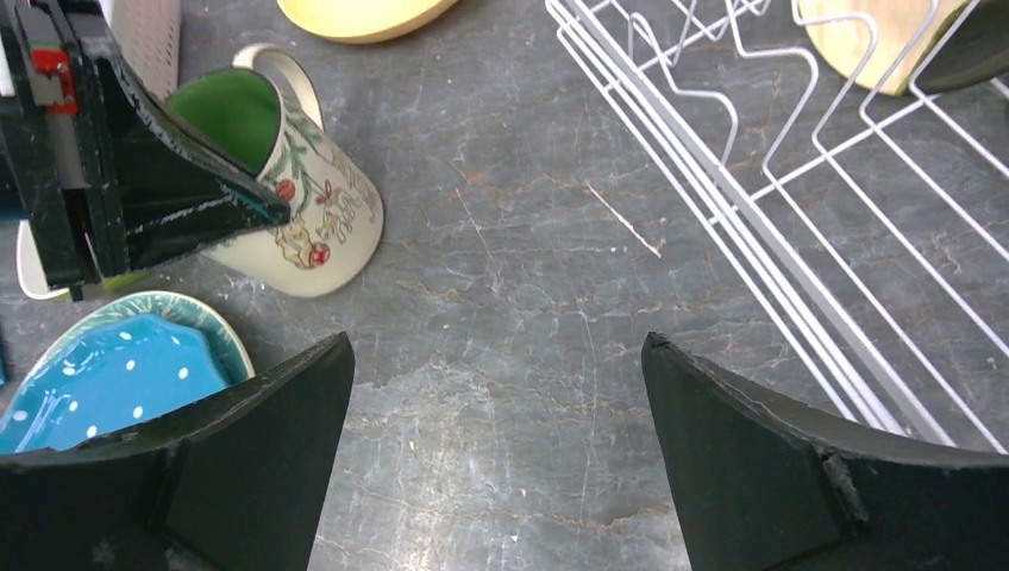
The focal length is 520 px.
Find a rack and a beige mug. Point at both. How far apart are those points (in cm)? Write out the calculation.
Rack: at (839, 181), depth: about 29.5 cm
Beige mug: at (306, 256), depth: about 30.7 cm
Difference in the image plane: about 31.5 cm
Depth difference = 30.7 - 29.5 = 1.2 cm
Total distance = sqrt(difference in the image plane^2 + depth difference^2) = sqrt(31.5^2 + 1.2^2) = 31.5 cm
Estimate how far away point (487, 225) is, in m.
0.342
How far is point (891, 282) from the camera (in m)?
0.272
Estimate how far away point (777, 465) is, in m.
0.078
